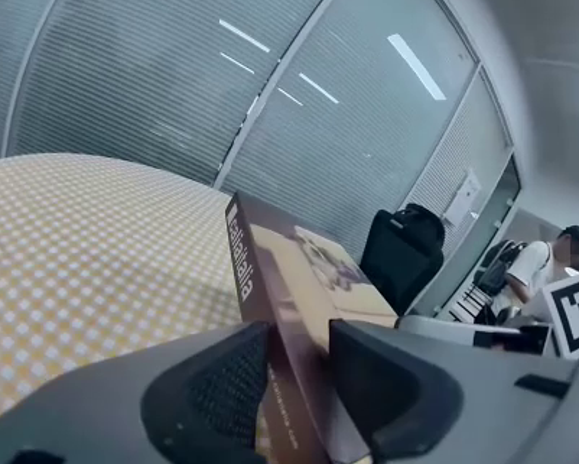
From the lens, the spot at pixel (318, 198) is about 1.157 meters away.
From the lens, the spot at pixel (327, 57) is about 0.813 meters away.
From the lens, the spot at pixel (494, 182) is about 1.633 meters away.
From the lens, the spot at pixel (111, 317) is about 0.195 meters away.
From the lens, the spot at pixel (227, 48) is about 0.694 meters away.
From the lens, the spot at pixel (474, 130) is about 1.262 meters away.
